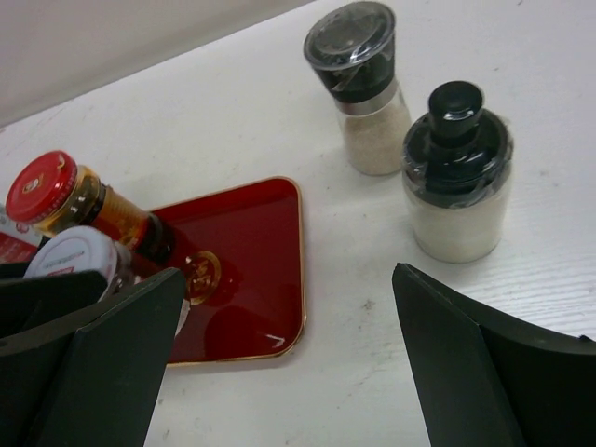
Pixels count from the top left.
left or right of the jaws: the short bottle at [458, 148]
right
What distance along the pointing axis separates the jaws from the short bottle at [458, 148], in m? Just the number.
0.068
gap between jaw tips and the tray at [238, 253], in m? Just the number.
0.211
